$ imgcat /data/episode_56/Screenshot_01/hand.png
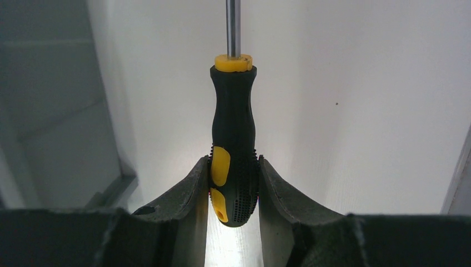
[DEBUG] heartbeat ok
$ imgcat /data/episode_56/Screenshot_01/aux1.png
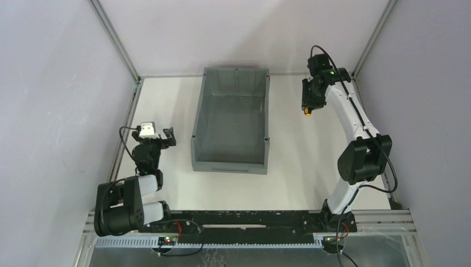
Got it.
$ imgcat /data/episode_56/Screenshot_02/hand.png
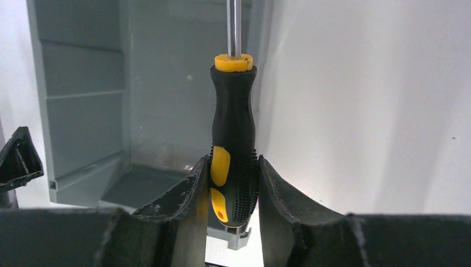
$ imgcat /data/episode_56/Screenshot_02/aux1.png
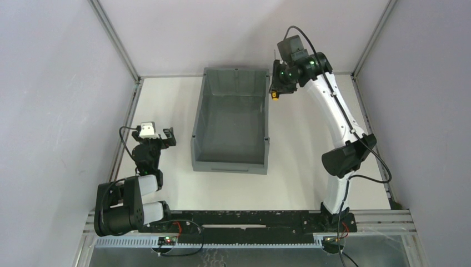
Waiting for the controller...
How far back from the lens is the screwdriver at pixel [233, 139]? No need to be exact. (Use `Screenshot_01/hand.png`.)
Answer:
around 12 cm
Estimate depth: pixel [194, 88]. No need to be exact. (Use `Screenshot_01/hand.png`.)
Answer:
around 30 cm
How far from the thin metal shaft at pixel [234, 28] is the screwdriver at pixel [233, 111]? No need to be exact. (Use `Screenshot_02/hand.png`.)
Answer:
around 4 cm
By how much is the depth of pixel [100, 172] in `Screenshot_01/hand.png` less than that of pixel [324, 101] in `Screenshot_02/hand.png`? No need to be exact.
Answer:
10 cm
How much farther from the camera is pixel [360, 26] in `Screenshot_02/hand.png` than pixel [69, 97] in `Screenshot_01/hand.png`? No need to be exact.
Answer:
12 cm
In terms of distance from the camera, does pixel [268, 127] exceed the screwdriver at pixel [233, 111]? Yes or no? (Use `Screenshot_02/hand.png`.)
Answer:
yes
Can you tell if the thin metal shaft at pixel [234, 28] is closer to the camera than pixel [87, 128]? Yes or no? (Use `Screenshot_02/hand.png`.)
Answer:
yes
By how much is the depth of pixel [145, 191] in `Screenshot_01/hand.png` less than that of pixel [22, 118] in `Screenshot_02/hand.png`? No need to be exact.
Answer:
18 cm
